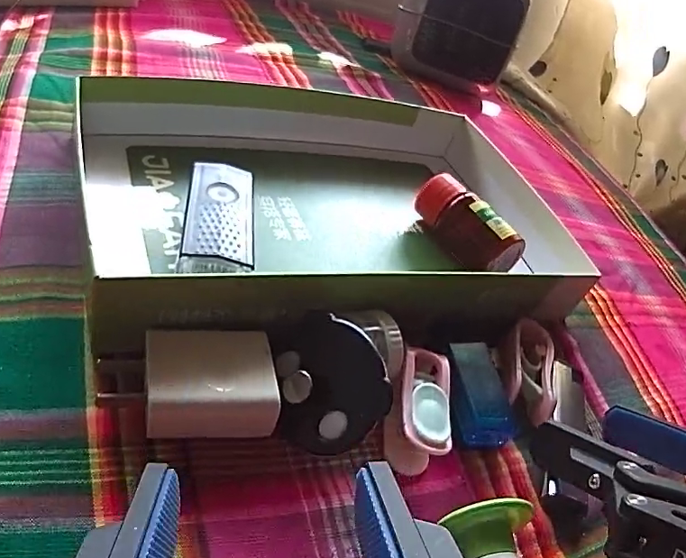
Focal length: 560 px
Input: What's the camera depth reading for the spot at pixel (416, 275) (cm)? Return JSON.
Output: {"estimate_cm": 20.6}
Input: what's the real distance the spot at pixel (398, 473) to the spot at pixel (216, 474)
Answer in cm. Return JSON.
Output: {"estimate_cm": 6.3}
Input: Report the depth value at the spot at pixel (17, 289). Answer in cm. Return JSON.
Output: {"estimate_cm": 18.0}
